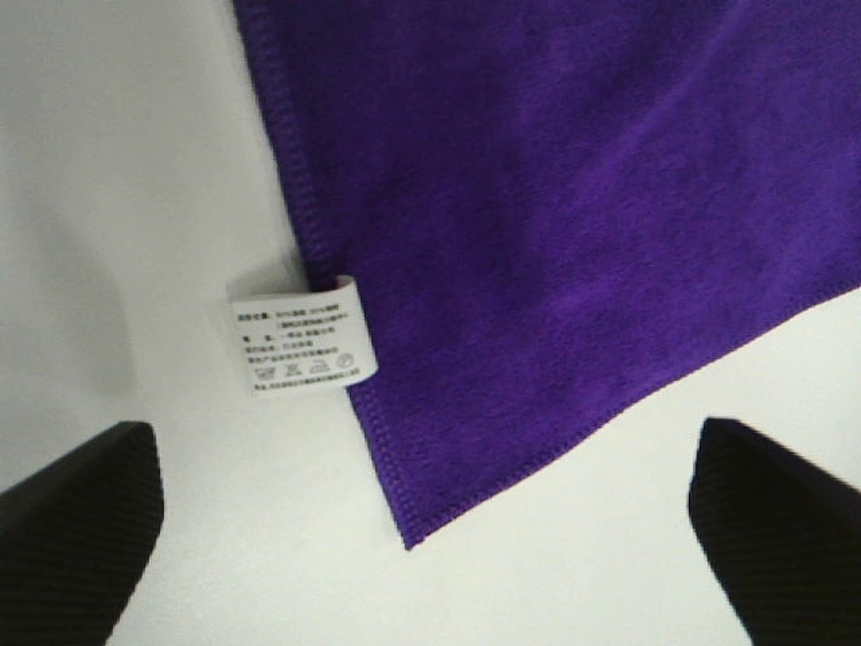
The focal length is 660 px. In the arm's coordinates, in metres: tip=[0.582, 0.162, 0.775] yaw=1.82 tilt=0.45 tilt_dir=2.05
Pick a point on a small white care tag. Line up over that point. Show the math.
Small white care tag: pixel (306, 342)
Spot straight below the gripper: (350, 384)
Offset right in the picture ≈ -0.010 m
Offset up in the picture ≈ 0.011 m
Picture right, in the arm's axes = (cos(yaw), sin(yaw)) = (cos(1.82), sin(1.82)) = (-0.247, 0.969)
Picture up, in the arm's axes = (-sin(yaw), cos(yaw)) = (-0.969, -0.247)
Move = offset right × picture right + offset up × picture up = -0.010 × (-0.247, 0.969) + 0.011 × (-0.969, -0.247) = (-0.008, -0.012) m
New position = tip + move = (0.582, 0.162) + (-0.008, -0.012) = (0.574, 0.150) m
Distance to move = √((-0.008)² + (-0.012)²) = 0.014 m
Lined up before moving (within 0.02 m)? 0.014 < 0.02, so yes
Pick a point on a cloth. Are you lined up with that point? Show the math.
Cloth: pixel (572, 198)
Spot straight below the gripper: (350, 384)
Offset right in the picture ≈ 0.068 m
Offset up in the picture ≈ 0.040 m
Picture right, in the arm's axes = (cos(yaw), sin(yaw)) = (cos(1.82), sin(1.82)) = (-0.247, 0.969)
Picture up, in the arm's axes = (-sin(yaw), cos(yaw)) = (-0.969, -0.247)
Move = offset right × picture right + offset up × picture up = 0.068 × (-0.247, 0.969) + 0.040 × (-0.969, -0.247) = (-0.056, 0.056) m
New position = tip + move = (0.582, 0.162) + (-0.056, 0.056) = (0.526, 0.218) m
Distance to move = √((-0.056)² + 0.056²) = 0.079 m
Lined up (within 0.02 m)? 0.079 ≥ 0.02, so no
